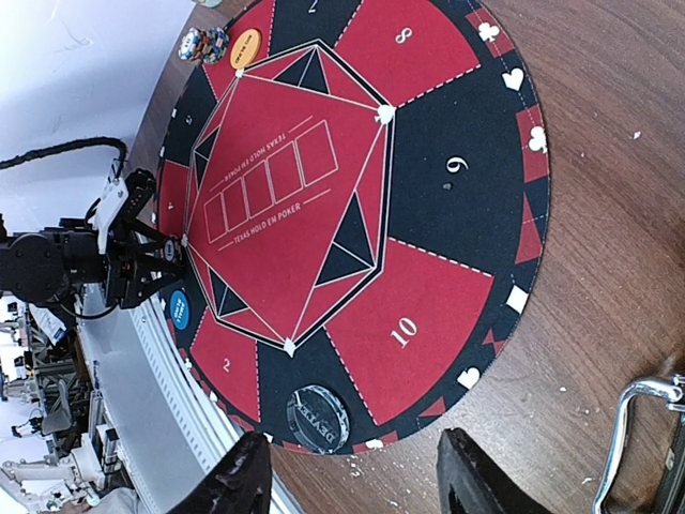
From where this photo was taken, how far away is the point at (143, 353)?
The point at (143, 353) sits about 50 centimeters away.
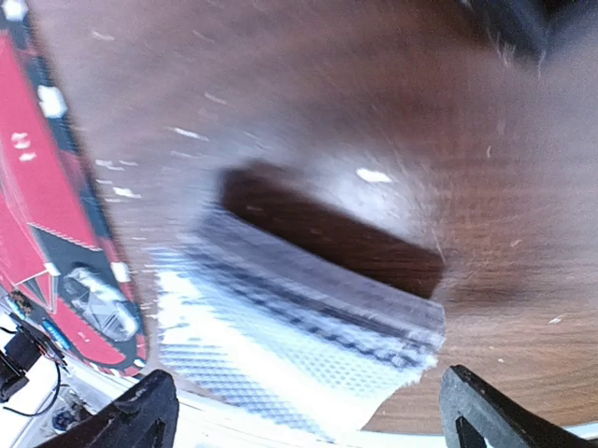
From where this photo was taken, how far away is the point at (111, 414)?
The point at (111, 414) sits about 6 centimeters away.
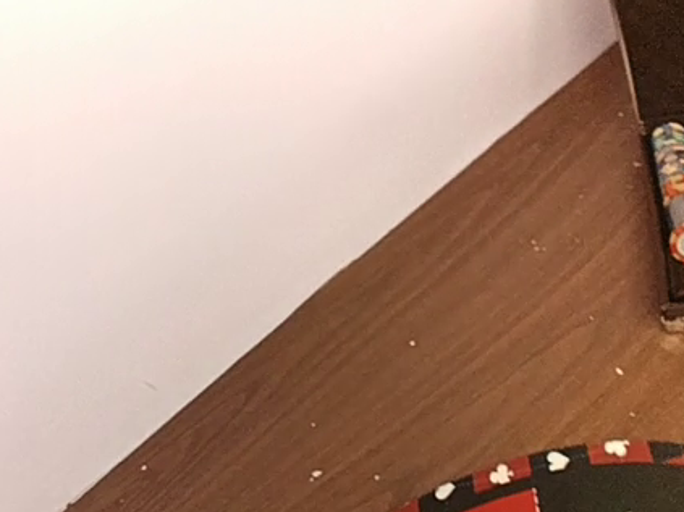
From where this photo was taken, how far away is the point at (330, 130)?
The point at (330, 130) sits about 51 centimeters away.
